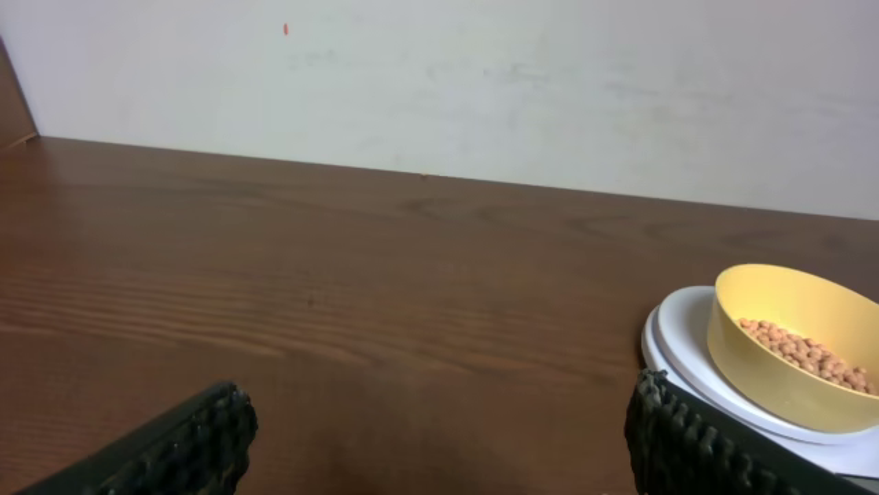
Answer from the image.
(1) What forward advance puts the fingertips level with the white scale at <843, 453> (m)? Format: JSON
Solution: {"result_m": 0.113}
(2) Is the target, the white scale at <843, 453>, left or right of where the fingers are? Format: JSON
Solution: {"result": "right"}
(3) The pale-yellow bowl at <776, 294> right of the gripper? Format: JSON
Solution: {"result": true}
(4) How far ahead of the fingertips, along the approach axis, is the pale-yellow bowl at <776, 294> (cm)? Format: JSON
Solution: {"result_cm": 20.6}
